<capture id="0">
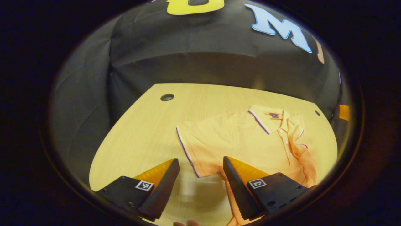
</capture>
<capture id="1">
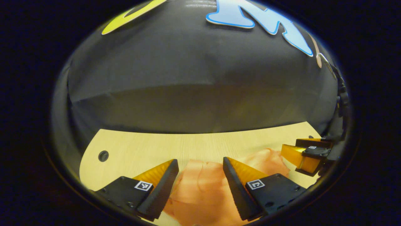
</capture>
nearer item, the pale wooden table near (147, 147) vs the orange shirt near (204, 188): the orange shirt
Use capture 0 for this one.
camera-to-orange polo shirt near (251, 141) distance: 22.2 centimeters
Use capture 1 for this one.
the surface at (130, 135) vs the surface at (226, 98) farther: the surface at (130, 135)
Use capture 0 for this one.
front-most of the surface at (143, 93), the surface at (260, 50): the surface at (260, 50)
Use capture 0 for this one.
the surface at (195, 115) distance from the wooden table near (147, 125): 15.2 centimeters
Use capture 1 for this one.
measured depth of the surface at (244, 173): 8.7 centimeters
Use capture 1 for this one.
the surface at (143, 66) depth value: 19.7 centimeters
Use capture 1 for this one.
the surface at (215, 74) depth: 22.4 centimeters
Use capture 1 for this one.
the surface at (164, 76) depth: 21.8 centimeters
